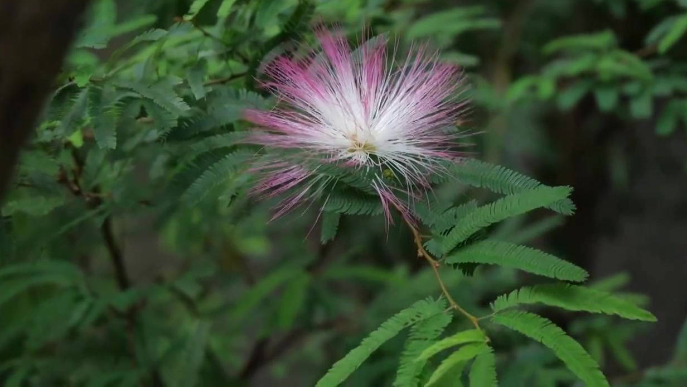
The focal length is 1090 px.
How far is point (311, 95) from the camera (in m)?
0.296
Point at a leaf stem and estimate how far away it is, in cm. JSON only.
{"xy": [438, 273], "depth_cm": 27.3}
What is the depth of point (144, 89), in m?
0.298
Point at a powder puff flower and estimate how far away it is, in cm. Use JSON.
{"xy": [357, 121], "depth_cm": 29.6}
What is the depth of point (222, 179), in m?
0.294
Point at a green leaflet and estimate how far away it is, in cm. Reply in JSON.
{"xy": [573, 300], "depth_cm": 26.0}
